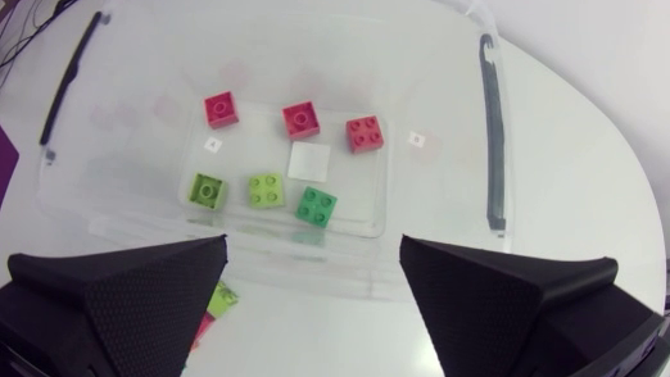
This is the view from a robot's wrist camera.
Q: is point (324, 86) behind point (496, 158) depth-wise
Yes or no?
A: Yes.
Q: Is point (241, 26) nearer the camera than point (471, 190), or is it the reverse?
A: point (471, 190)
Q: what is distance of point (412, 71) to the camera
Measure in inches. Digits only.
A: 9.6
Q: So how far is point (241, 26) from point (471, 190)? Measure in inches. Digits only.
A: 8.6
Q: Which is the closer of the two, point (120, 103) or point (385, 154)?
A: point (120, 103)
